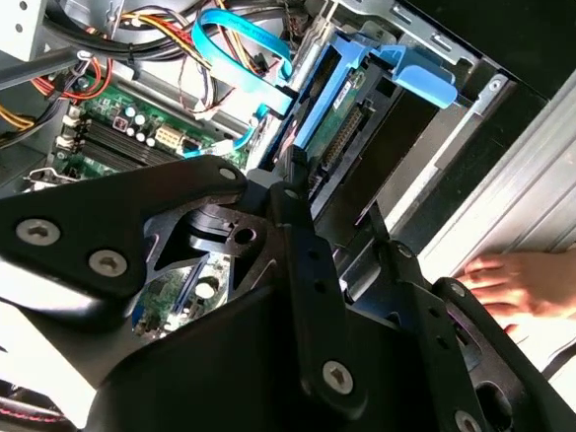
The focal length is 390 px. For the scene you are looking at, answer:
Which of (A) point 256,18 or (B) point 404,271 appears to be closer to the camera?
(B) point 404,271

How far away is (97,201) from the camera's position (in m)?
0.08

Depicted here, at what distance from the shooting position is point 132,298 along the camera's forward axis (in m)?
0.07

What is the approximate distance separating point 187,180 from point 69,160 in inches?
12.19

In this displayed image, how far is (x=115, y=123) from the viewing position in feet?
1.09

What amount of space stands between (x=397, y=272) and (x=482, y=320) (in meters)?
0.03

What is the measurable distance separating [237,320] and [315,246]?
29mm

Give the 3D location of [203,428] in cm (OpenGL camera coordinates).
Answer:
(-1.2, -3.0, -5.5)

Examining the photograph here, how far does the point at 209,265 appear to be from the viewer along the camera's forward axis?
1.366 feet

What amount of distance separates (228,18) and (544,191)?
361 millimetres

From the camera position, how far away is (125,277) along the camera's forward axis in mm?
68

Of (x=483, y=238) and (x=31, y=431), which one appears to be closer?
(x=31, y=431)

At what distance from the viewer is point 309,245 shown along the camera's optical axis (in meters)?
0.10

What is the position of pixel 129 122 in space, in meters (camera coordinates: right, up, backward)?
(-0.136, 0.080, -0.336)

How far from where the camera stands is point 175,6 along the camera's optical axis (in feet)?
1.00

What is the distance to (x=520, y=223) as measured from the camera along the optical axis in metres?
0.41

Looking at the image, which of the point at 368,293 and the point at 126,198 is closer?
the point at 126,198
